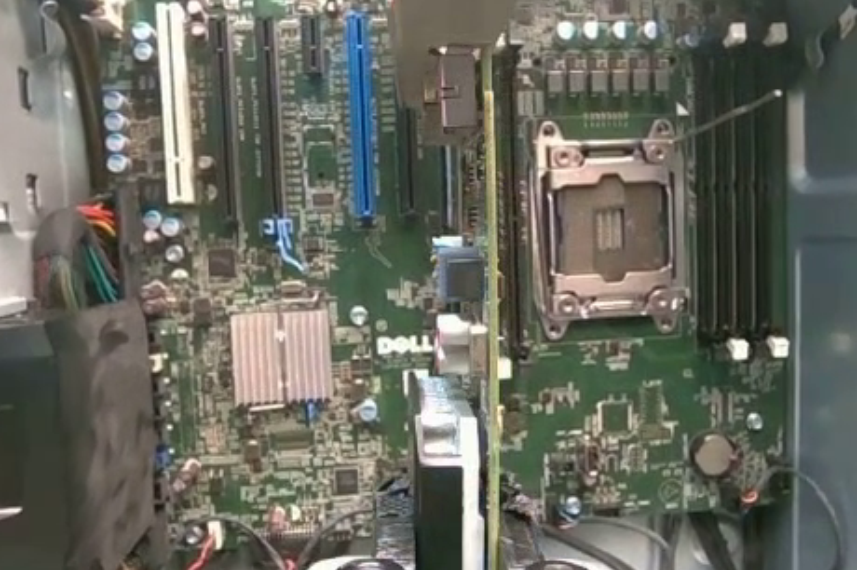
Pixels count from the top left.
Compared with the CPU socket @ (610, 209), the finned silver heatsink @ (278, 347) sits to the left in the photo.
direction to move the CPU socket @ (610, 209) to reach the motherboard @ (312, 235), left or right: left
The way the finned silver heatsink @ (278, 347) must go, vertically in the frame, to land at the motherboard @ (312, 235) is up.
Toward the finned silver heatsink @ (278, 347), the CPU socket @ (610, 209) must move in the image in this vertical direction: down.
